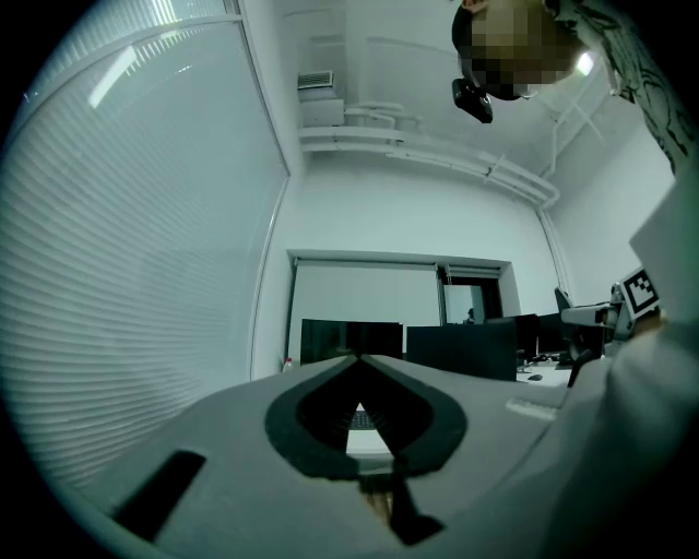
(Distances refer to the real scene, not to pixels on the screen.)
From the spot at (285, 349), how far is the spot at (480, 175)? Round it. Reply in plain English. Around 2.7 metres, point to point.
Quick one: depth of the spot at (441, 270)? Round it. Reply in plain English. Looks like 1.5 metres.
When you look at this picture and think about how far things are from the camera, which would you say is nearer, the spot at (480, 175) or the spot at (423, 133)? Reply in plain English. That would be the spot at (423, 133).
